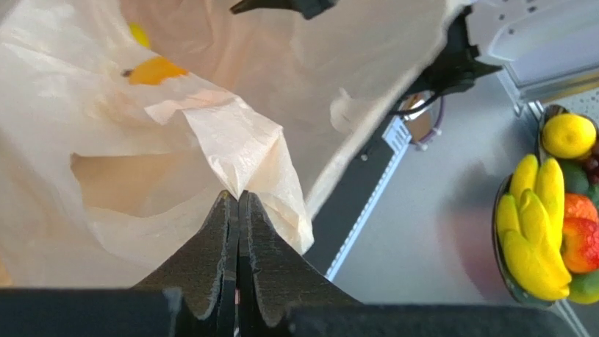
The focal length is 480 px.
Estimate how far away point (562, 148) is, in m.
0.805
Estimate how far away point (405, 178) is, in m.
0.626
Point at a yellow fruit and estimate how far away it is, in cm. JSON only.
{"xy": [569, 131], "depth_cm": 80.1}
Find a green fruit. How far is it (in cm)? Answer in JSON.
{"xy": [592, 284], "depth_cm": 69.1}
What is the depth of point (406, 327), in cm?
3.2
